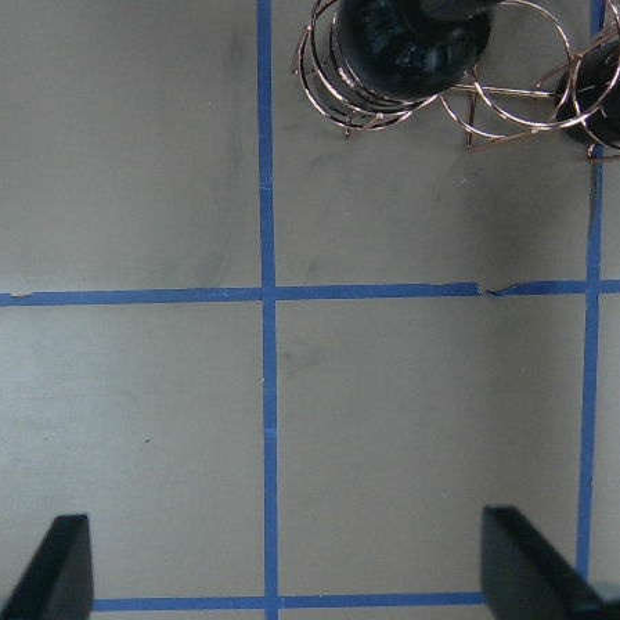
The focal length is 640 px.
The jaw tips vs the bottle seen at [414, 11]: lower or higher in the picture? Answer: Lower
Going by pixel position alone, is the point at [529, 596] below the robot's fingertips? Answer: Yes
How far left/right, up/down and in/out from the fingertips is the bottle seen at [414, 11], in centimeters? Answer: Right by 6.2 cm, up by 16.2 cm and forward by 11.8 cm
